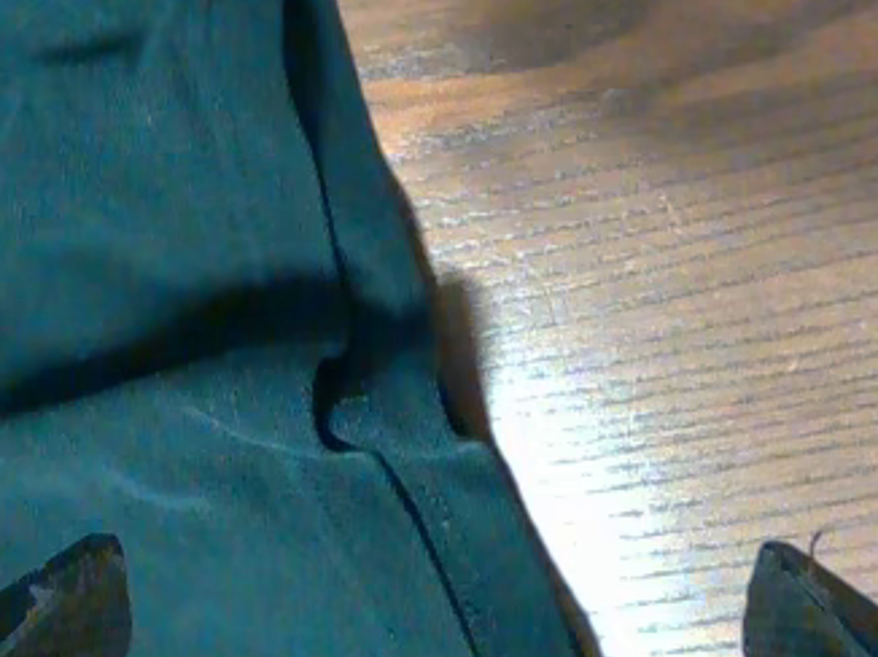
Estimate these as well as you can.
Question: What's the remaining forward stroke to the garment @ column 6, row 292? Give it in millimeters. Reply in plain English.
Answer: For the fingertips to be even with the garment @ column 6, row 292, the arm must advance 105 mm.

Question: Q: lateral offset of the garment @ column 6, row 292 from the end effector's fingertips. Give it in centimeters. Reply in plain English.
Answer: Seen from the wrist camera, the garment @ column 6, row 292 is offset from the fingertips by 9.7 cm to the left.

